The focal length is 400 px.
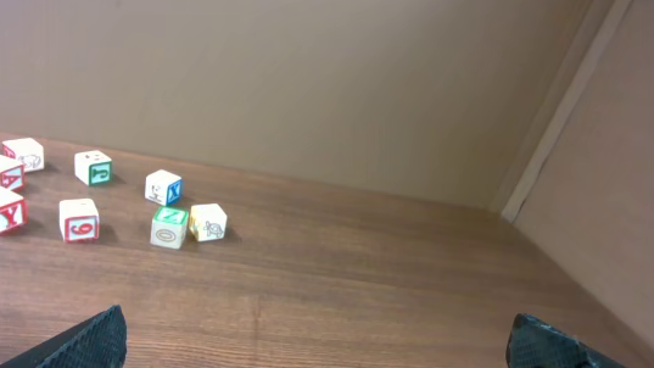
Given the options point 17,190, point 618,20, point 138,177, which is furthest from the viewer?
point 618,20

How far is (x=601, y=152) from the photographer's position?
60.5 centimetres

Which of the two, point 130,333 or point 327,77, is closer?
point 130,333

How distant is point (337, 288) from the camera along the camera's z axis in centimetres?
41.9

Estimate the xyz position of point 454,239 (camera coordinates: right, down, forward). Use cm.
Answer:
(19.4, 8.4, 60.5)

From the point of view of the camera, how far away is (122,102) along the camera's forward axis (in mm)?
554

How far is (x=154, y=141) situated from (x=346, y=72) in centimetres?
30.7

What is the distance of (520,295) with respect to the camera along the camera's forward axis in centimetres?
50.9

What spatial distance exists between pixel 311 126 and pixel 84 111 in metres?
0.33

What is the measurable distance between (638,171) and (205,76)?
0.62m

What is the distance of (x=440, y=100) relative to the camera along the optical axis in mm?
642

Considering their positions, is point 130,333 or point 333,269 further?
point 333,269

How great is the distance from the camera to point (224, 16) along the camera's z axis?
0.53 meters

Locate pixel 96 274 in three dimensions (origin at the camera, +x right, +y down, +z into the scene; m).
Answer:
(-0.205, 0.081, 0.343)

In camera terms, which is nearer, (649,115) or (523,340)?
(523,340)

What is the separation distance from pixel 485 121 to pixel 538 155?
12.8cm

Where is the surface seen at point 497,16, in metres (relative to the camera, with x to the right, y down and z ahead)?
(0.257, -0.253, 0.601)

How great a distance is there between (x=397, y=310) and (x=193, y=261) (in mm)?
217

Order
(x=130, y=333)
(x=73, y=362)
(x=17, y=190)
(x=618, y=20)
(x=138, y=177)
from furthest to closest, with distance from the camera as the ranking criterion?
(x=618, y=20) → (x=138, y=177) → (x=17, y=190) → (x=130, y=333) → (x=73, y=362)

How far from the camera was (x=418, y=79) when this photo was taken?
620 millimetres

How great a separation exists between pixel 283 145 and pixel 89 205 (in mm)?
305

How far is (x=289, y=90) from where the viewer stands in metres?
0.59

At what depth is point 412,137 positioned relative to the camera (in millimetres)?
662
